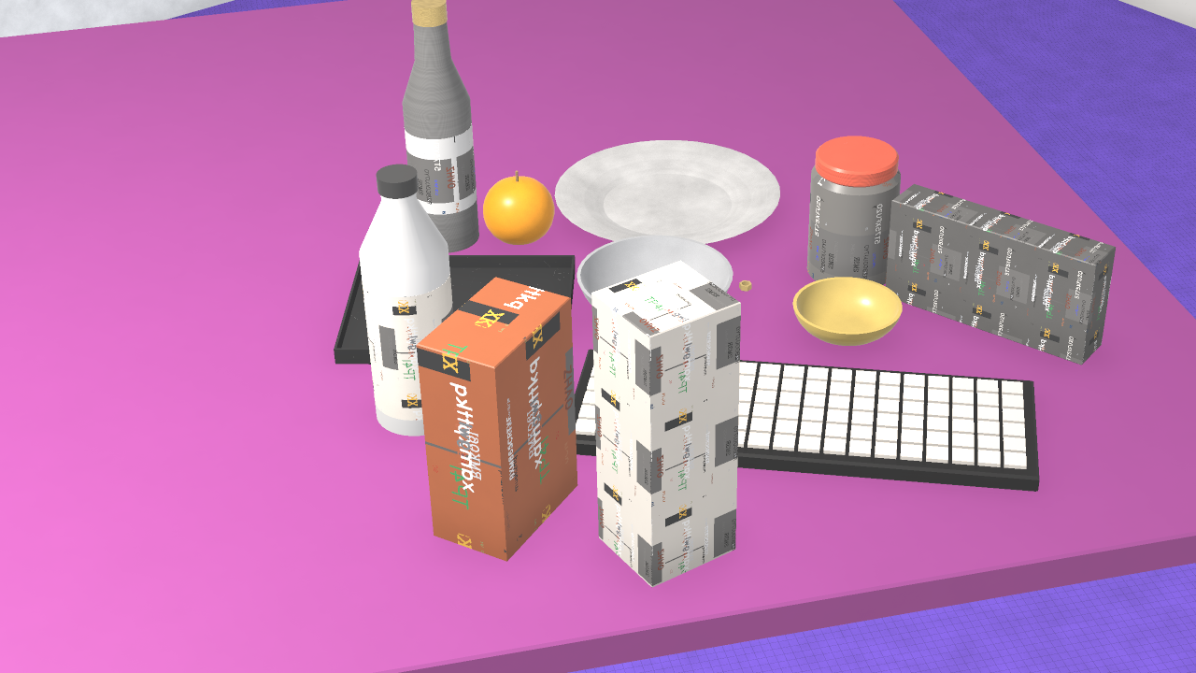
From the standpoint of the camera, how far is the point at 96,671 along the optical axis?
1218mm

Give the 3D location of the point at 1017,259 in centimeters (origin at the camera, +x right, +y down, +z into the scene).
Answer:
(33.9, -6.2, 148.9)

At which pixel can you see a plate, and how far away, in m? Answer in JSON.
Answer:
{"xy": [667, 192], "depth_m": 1.753}

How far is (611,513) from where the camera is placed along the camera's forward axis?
1.292 meters

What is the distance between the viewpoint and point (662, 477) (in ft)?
4.034

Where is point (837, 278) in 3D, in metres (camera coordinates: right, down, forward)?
(0.204, -0.050, 1.569)

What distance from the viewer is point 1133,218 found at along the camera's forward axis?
138.72 inches

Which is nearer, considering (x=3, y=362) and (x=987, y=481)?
(x=987, y=481)

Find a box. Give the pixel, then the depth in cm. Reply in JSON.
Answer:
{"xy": [499, 416], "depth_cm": 123.7}

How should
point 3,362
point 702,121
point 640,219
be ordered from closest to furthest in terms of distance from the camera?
1. point 3,362
2. point 640,219
3. point 702,121

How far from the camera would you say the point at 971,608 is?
8.519 feet

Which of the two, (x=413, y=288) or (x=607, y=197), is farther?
(x=607, y=197)

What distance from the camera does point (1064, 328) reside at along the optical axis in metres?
1.489

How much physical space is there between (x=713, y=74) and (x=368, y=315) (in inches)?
28.05

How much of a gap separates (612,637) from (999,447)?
1.124ft

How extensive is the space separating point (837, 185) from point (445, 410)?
1.495 ft

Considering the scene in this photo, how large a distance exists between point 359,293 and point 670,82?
515mm

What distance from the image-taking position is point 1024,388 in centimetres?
144.6

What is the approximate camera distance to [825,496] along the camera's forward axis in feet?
4.456
